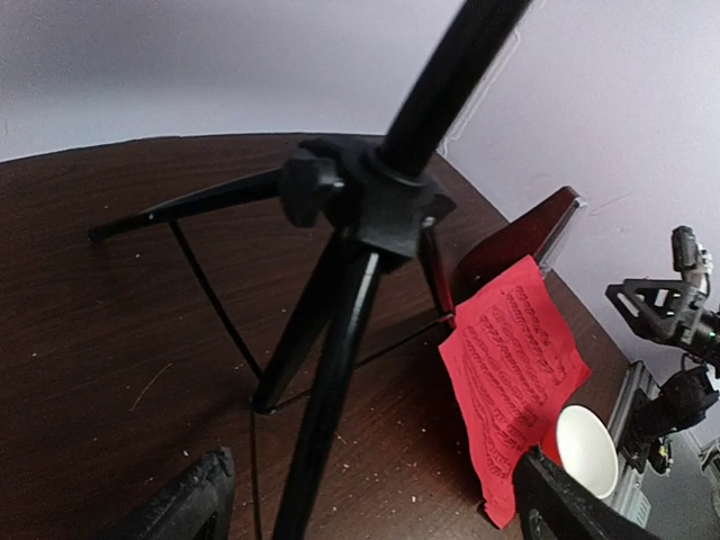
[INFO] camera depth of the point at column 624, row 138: 60 centimetres
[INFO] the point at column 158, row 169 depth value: 42 centimetres
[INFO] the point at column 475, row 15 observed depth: 9 centimetres
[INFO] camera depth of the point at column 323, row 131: 67 centimetres
